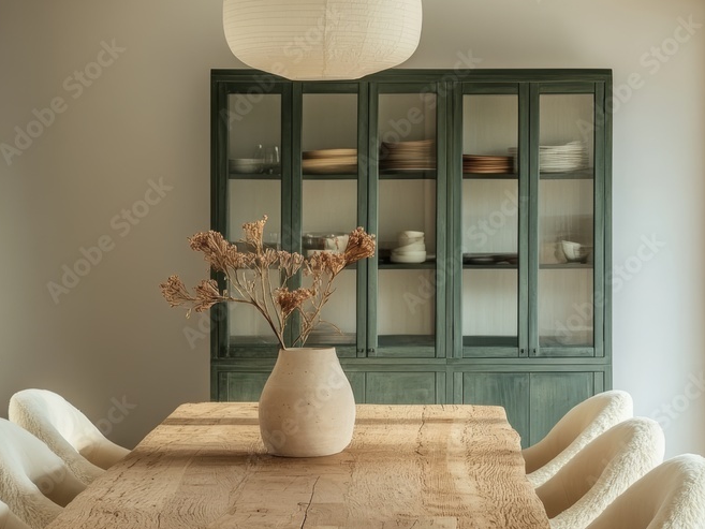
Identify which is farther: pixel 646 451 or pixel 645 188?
pixel 645 188

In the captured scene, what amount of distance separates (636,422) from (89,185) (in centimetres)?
293

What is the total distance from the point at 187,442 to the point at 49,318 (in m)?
2.28

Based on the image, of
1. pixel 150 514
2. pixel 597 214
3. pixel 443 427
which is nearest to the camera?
pixel 150 514

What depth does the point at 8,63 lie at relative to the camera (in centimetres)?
458

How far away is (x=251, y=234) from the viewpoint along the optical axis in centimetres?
228

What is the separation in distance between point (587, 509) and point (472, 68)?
266 centimetres

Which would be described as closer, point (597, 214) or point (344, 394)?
point (344, 394)

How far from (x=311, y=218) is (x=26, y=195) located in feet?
4.64

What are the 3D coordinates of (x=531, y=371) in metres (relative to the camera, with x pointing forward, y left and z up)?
(4.17, -0.76, -0.45)

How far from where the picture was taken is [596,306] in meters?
4.16

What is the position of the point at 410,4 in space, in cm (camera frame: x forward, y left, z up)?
(252, -15, 66)

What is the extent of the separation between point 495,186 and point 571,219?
1.15 feet

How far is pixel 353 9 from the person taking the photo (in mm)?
2412

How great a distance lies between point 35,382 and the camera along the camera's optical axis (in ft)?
15.1

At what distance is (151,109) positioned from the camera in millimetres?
4581

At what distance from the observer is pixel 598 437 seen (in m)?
2.66

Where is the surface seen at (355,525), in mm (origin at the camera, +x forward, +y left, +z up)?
(1715, -6, -456)

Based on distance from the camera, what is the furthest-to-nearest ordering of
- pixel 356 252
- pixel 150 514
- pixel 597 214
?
pixel 597 214
pixel 356 252
pixel 150 514

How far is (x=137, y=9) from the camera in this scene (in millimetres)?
4589

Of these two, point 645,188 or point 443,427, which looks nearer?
point 443,427

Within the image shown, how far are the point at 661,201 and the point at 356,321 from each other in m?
1.57

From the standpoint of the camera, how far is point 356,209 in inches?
165
